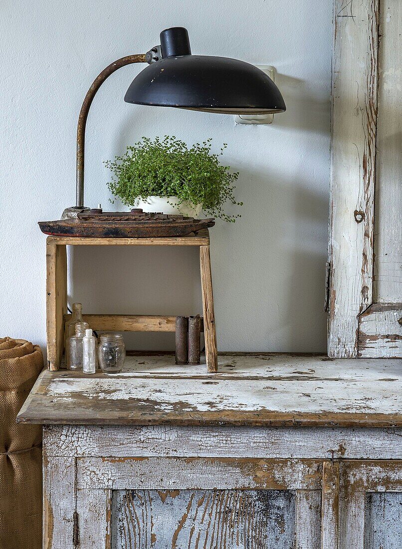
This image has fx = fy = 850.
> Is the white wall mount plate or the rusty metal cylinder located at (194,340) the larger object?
white wall mount plate
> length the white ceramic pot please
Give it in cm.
14
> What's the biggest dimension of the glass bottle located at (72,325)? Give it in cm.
14
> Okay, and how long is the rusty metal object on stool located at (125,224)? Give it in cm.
37
